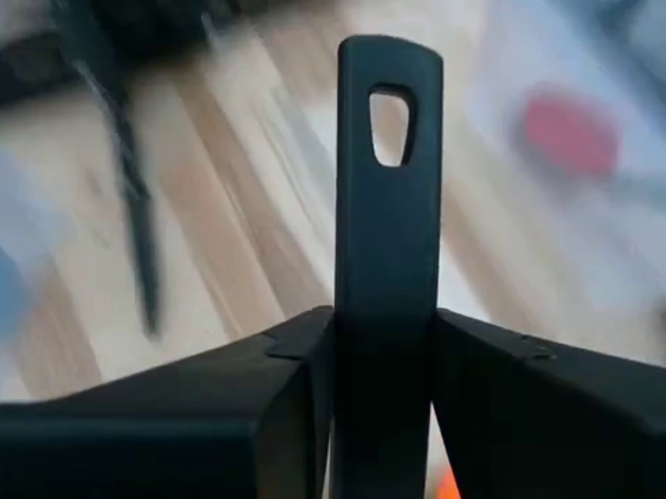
[request] Pixel (328, 108) is less than 70 cm from camera, true? (Y/N)
[reply] Y
[request] Pixel (79, 361) and pixel (52, 40): which of them is farther from the lens? Use a full sentence.
[reply] Comparing how far pixel (79, 361) and pixel (52, 40) are from the camera, the farther is pixel (52, 40).
[request] how far away is pixel (258, 115) from the camera in this shot
Use a full sentence.
[reply] The distance between the lens and pixel (258, 115) is 38.3 cm.
[request] Pixel (72, 97) is how far from the camera? Use a full sentence.
[reply] Pixel (72, 97) lies at roughly 38.7 cm from the camera.
[request] what depth is pixel (665, 246) at
Use a full sentence.
[reply] In camera coordinates, pixel (665, 246) has a depth of 34.5 cm.
[request] I'd like the distance from the camera to pixel (218, 104). Use a full sentence.
[reply] Pixel (218, 104) has a depth from the camera of 38.6 cm.
[request] Estimate how far pixel (328, 108) lies from pixel (258, 115) in the physical scene. Use a full sentence.
[reply] distance from pixel (258, 115) to pixel (328, 108) is roughly 5.9 cm
